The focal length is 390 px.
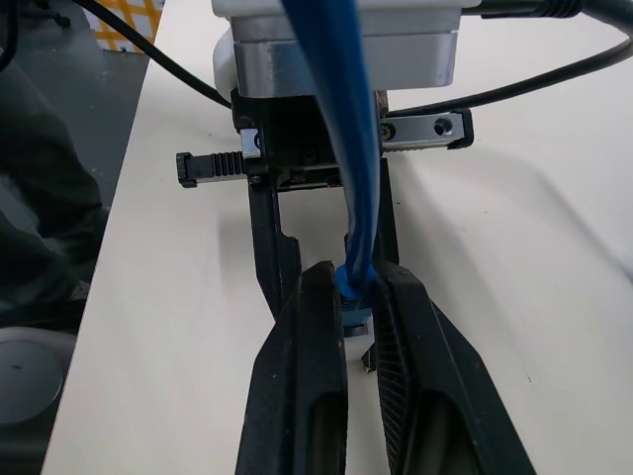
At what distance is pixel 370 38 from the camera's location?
87mm

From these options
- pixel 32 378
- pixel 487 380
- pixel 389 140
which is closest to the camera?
pixel 487 380

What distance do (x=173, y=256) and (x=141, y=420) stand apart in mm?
73

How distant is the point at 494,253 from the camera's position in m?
0.193

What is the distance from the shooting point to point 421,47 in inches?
3.47

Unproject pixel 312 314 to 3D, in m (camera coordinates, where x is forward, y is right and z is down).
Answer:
(0.071, 0.000, 0.014)

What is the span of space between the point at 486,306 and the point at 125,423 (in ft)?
0.521

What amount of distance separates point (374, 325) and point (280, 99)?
0.076 metres

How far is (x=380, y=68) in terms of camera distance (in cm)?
9.1

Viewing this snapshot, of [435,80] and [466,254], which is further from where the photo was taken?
[466,254]

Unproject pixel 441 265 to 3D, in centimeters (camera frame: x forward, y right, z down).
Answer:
(18.9, 6.3, 1.4)

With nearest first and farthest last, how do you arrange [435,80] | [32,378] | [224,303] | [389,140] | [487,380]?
[487,380]
[435,80]
[389,140]
[224,303]
[32,378]

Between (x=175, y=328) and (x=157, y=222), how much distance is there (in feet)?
0.197

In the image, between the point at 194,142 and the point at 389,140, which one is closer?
the point at 389,140

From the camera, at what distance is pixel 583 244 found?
7.75 inches

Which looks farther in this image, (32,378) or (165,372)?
(32,378)

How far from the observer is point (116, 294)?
0.178 metres

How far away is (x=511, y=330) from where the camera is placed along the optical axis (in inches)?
6.73

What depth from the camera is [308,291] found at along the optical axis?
0.077 m

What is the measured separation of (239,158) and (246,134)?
2.0cm

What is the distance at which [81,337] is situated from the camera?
167 millimetres

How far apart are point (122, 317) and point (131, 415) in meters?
0.043

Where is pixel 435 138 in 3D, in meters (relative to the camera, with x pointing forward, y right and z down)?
(0.126, 0.040, -0.032)
